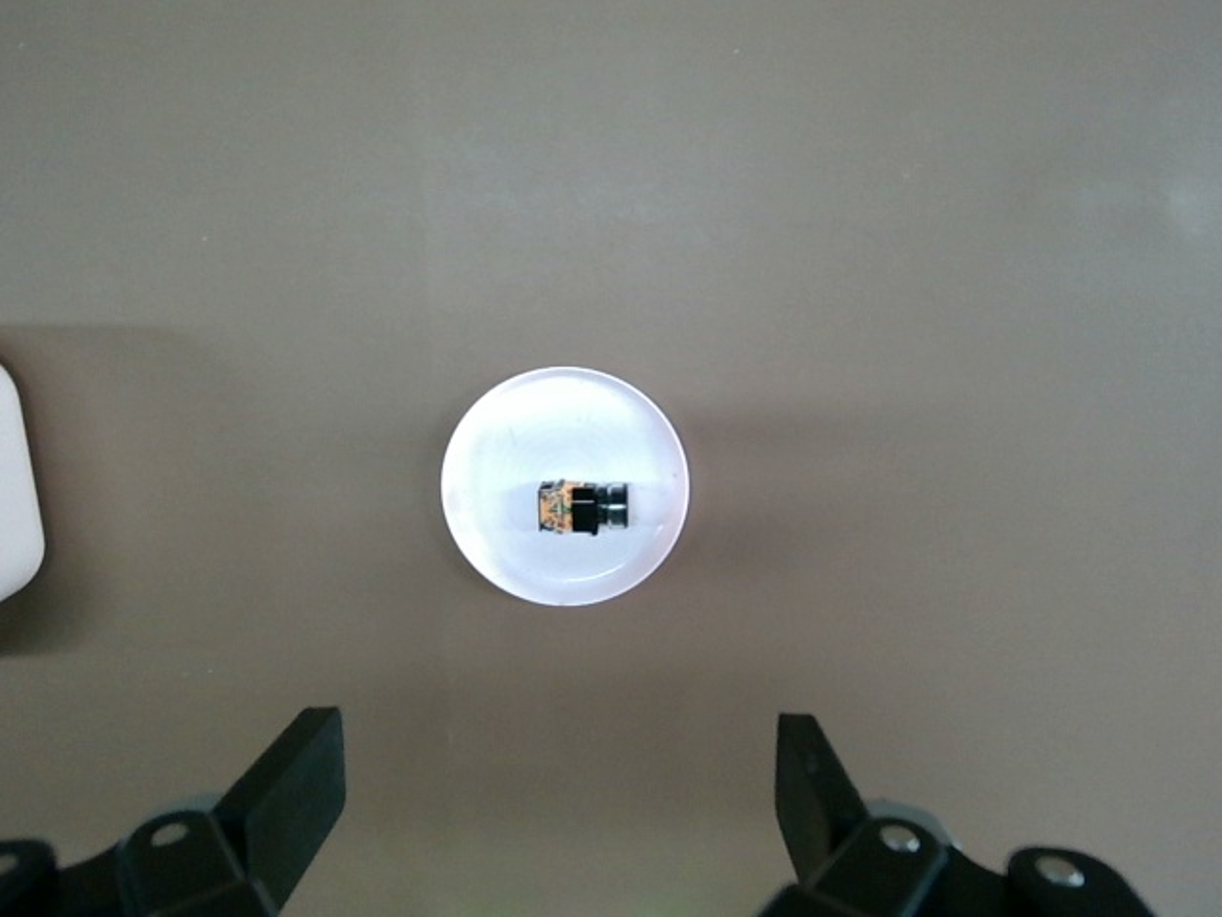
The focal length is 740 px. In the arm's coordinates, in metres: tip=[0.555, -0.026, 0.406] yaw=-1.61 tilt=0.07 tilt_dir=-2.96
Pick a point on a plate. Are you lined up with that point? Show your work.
Plate: at (562, 421)
Going straight down, the gripper lands at: (588, 441)
Error right in the image ~ -0.020 m
Error up in the image ~ 0.016 m
Image right, in the arm's axes = (cos(yaw), sin(yaw)) = (cos(-1.61), sin(-1.61)) = (-0.039, -0.999)
Image up, in the arm's axes = (-sin(yaw), cos(yaw)) = (0.999, -0.039)
Move = error right * image right + error up * image up = -0.020 * (-0.039, -0.999) + 0.016 * (0.999, -0.039) = (0.017, 0.019) m
New position = tip + move = (0.555, -0.026) + (0.017, 0.019) = (0.572, -0.007) m
Length of the move = sqrt(0.017**2 + 0.019**2) = 0.025 m
Lined up (within 0.02 m)? 0.025 >= 0.02, so no
